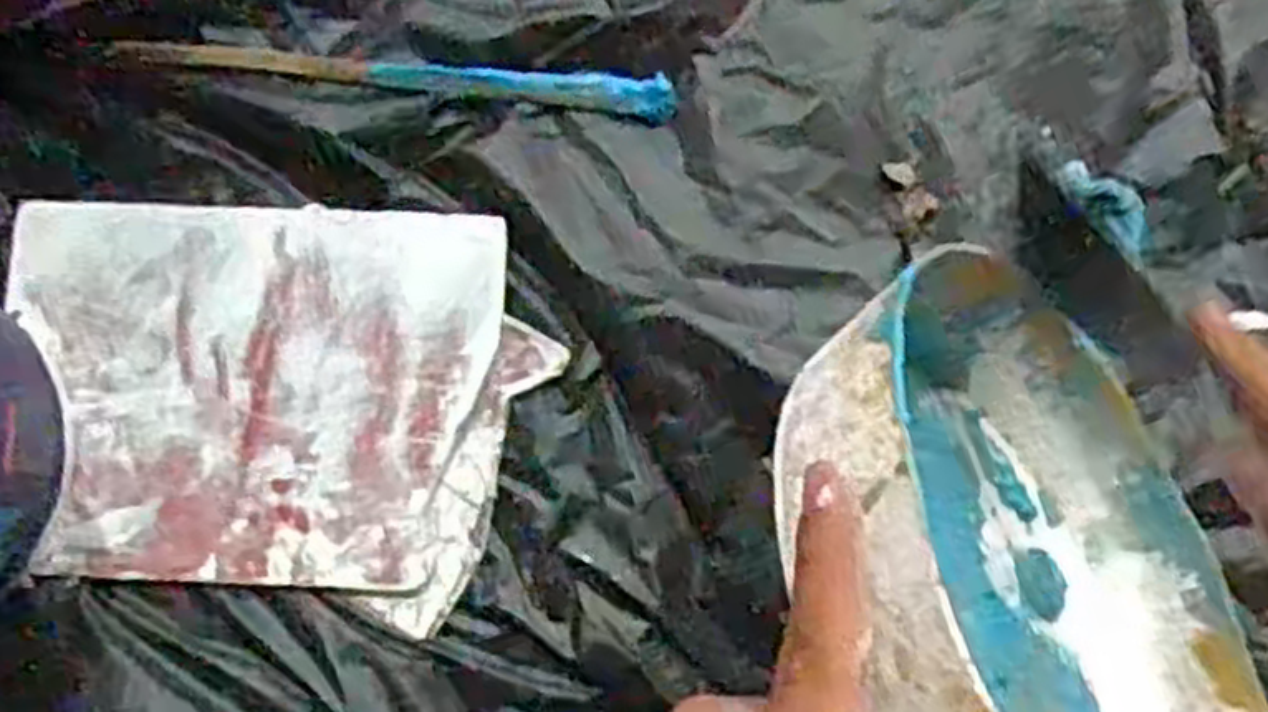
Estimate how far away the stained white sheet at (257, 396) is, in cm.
43.9
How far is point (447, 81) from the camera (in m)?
0.458
